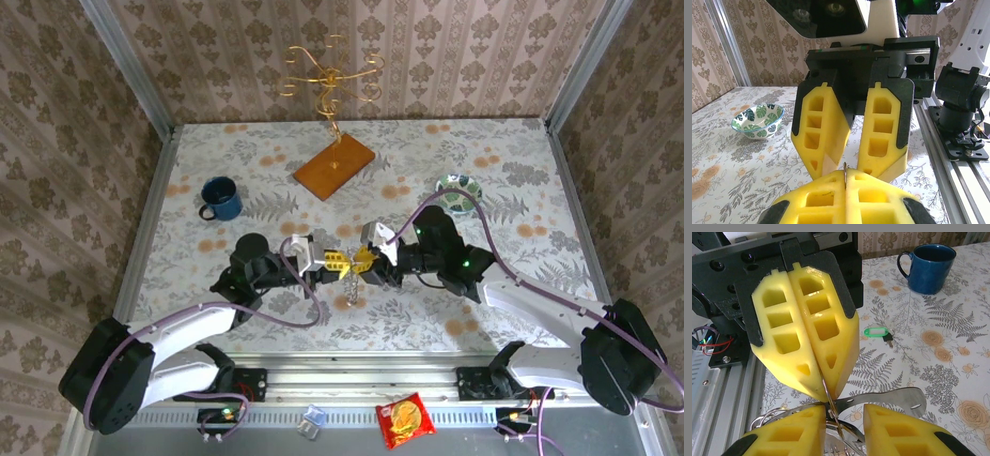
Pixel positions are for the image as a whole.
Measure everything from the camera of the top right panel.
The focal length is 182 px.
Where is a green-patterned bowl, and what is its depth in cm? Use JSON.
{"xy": [757, 121], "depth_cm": 48.3}
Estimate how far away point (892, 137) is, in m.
0.097
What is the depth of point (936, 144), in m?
0.390
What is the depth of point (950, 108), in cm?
38.3
